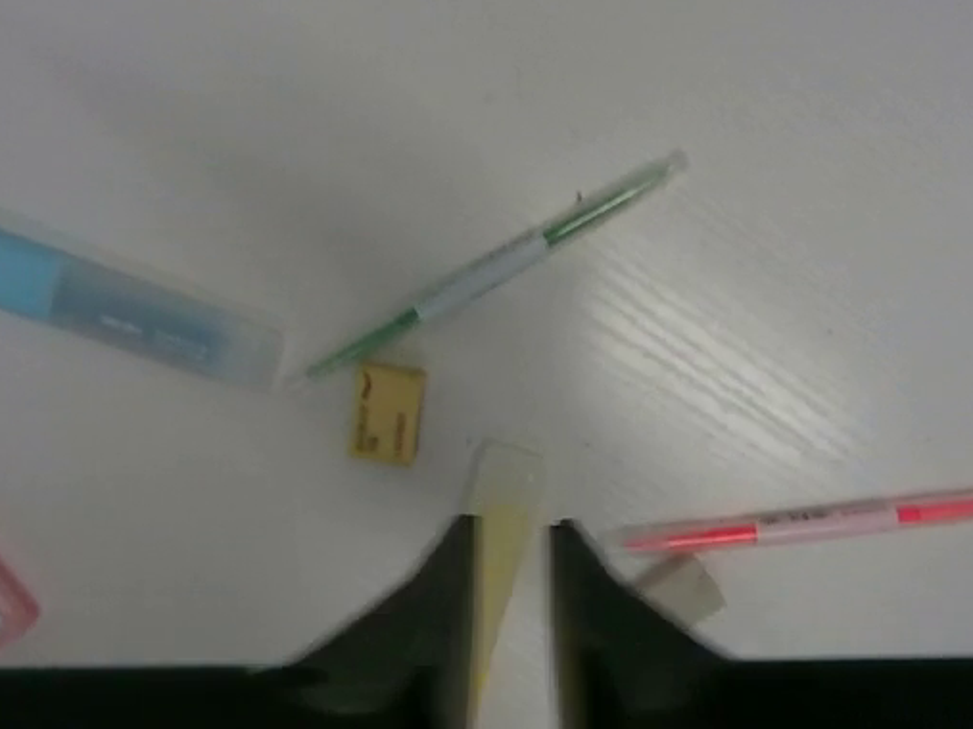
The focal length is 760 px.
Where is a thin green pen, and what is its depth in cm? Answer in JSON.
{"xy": [494, 269], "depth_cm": 25.2}
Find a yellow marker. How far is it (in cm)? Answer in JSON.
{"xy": [505, 509], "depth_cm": 26.6}
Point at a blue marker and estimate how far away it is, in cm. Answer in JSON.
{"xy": [100, 302], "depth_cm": 24.8}
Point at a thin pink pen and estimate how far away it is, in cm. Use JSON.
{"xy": [830, 520], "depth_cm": 26.2}
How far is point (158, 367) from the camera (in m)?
0.26
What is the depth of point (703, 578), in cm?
26.0
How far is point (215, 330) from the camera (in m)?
0.25
